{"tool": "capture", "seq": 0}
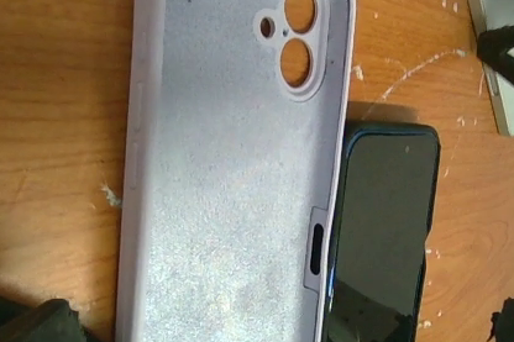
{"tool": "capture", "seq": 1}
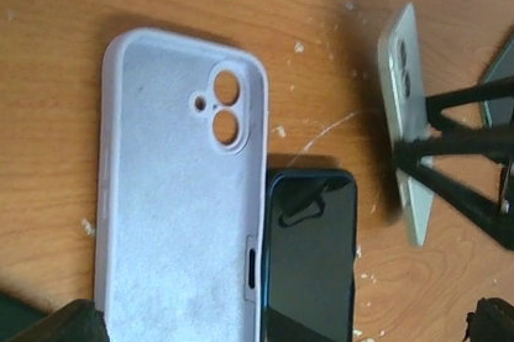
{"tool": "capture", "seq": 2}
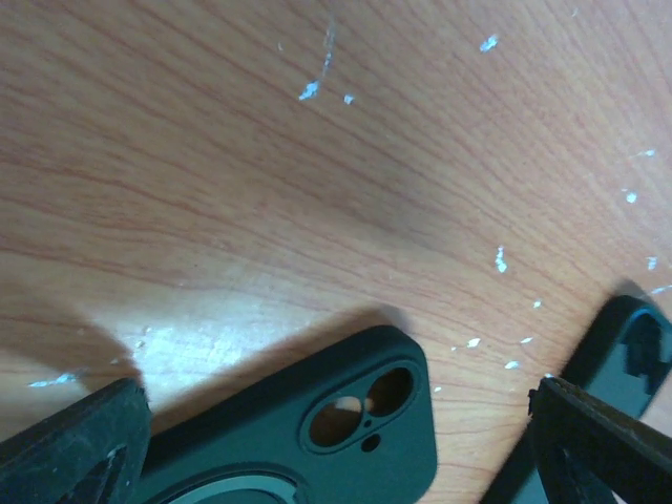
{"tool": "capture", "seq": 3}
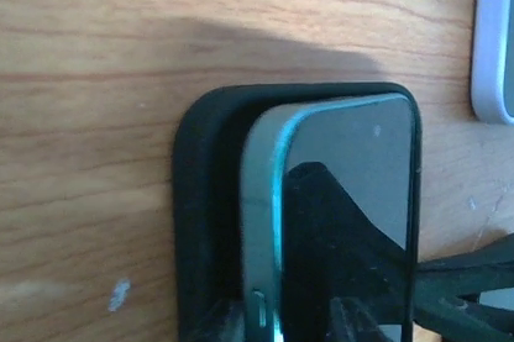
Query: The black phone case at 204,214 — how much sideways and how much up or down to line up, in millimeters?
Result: 15mm to the left and 24mm up
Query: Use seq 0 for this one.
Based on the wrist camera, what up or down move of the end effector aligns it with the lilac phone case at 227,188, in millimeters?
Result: 1mm up
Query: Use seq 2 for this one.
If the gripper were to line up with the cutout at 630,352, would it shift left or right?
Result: right
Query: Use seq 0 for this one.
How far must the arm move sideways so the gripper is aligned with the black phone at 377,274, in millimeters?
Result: 38mm to the right
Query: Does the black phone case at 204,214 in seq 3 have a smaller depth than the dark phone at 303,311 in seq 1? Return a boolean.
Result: true
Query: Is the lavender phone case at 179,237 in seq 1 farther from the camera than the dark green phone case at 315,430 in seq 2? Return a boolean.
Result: true
